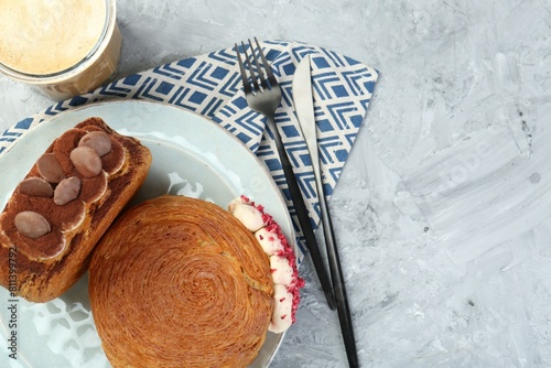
Measured from the camera, the black fork handle @ (303, 216) is 729 mm away.
The z-distance from the camera to the point at (103, 205) is 658 mm.
Relative to the camera, the pink crumb topping sits at a depth of 686 mm.
The fork tine @ (258, 65) sits 737 mm from the camera.
The estimated distance from the black fork handle @ (303, 216) to the fork @ (268, 108) is 82 mm.
The camera sees the fork at a depth of 738 mm.
